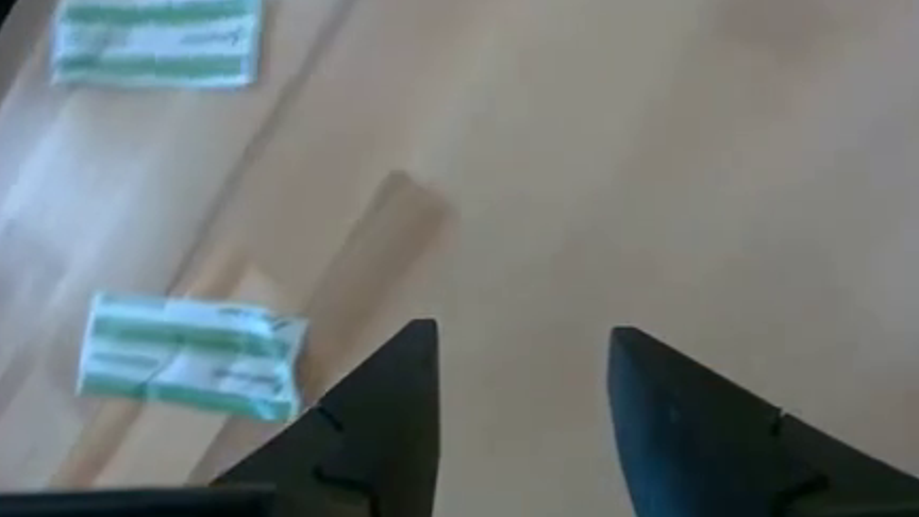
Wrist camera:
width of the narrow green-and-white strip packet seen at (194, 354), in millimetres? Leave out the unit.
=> 33
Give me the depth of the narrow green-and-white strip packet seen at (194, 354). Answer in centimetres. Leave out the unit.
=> 22.5
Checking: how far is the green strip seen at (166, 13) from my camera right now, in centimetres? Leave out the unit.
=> 24.5
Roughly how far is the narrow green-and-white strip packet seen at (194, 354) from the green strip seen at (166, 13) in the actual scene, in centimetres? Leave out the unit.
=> 12.1
